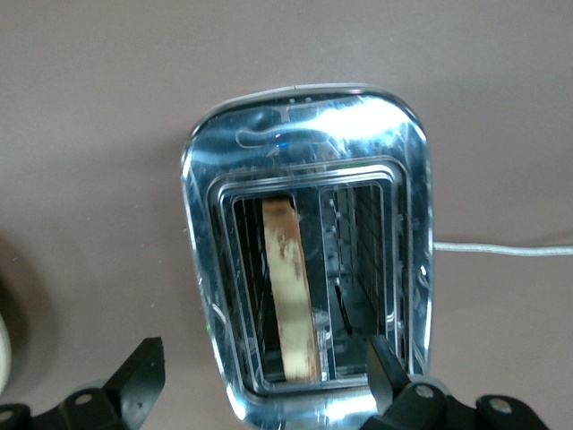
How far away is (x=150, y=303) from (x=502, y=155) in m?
0.45

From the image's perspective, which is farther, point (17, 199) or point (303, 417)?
point (17, 199)

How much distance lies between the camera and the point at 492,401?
0.318 feet

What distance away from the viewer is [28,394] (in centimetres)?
47.0

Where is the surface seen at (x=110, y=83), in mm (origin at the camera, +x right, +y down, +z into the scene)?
(-184, -137, 355)

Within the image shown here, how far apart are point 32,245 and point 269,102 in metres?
0.37

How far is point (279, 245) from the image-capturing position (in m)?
0.21

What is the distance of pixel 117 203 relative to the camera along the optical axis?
392 millimetres

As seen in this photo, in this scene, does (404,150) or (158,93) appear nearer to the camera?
(404,150)

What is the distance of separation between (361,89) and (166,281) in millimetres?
332

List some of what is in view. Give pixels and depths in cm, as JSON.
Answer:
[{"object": "toast", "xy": [291, 286], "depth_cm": 21.7}]

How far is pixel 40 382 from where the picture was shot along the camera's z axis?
0.46m

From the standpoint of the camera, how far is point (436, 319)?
17.29 inches

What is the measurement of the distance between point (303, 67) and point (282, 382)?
0.29 metres

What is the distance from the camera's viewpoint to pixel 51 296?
0.43 m

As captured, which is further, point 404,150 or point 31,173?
point 31,173

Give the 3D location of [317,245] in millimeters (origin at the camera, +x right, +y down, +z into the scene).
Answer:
(18, 18, 216)

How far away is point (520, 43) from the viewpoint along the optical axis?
1.135ft
